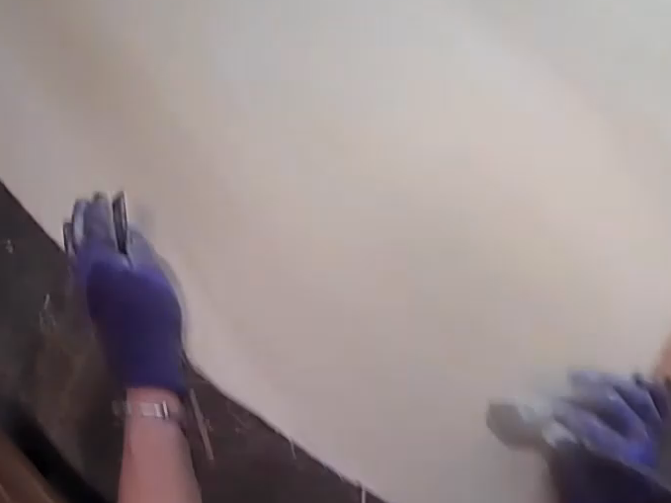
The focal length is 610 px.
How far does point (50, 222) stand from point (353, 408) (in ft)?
1.103

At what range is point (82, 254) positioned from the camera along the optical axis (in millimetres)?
491

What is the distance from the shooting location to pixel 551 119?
16.42 inches

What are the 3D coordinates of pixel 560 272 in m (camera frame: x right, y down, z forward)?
(0.151, 0.015, 0.391)

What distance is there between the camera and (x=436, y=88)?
1.461 feet

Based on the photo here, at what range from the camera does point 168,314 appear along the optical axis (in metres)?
0.466

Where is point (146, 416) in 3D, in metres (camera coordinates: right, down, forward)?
(-0.148, 0.123, 0.433)

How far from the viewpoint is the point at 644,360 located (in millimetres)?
374

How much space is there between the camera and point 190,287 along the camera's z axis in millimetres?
483

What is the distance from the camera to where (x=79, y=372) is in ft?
5.472

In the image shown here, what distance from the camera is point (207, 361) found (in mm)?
468

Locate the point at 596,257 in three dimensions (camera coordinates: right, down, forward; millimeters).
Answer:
(176, 6, 386)

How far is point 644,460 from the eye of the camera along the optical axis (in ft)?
1.058
